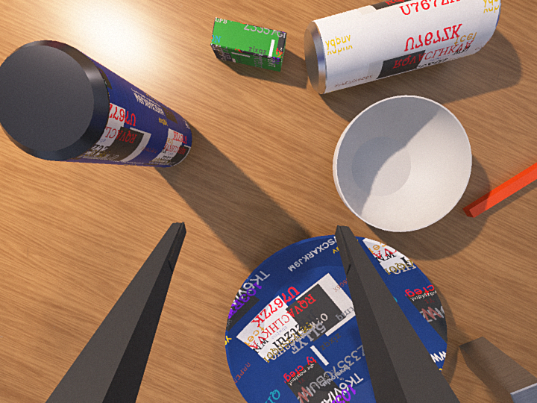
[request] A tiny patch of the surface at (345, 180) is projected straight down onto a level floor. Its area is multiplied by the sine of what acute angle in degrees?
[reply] 49 degrees
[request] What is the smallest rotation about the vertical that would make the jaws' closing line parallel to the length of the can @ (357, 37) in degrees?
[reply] 16 degrees
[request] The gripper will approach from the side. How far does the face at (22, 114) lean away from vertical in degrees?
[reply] 90 degrees
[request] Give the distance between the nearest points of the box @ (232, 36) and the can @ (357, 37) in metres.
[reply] 0.014 m
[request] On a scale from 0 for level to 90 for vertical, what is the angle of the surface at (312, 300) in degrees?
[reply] 0 degrees
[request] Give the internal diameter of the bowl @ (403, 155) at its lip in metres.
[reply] 0.102 m
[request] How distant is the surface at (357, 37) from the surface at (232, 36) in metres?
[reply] 0.097 m
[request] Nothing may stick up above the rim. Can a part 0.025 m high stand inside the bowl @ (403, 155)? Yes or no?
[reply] Yes
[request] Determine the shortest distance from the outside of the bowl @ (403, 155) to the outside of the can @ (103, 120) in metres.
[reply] 0.124 m
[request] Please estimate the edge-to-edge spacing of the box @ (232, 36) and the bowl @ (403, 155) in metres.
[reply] 0.076 m
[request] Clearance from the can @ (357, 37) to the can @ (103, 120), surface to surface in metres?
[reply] 0.115 m
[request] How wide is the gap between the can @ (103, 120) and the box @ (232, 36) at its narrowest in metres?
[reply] 0.061 m
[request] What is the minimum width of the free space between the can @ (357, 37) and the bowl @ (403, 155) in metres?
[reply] 0.021 m
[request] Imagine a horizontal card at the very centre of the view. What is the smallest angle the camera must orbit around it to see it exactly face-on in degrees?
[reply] 6 degrees
